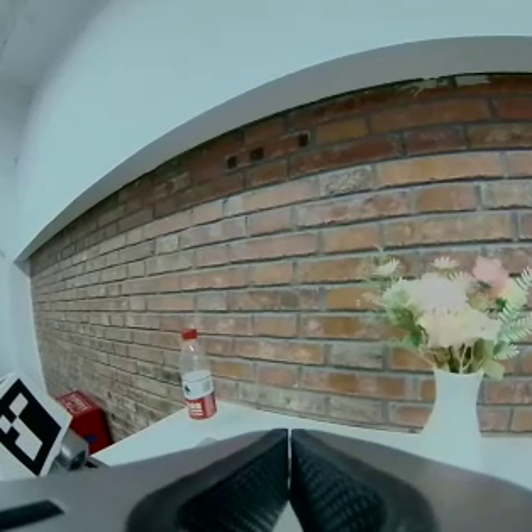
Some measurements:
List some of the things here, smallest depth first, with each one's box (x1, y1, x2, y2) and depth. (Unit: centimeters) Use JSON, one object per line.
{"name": "white flower vase", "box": [420, 369, 483, 469], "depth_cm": 25.4}
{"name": "plastic bottle", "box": [180, 329, 217, 420], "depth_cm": 48.1}
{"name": "red box", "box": [56, 391, 114, 454], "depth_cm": 91.3}

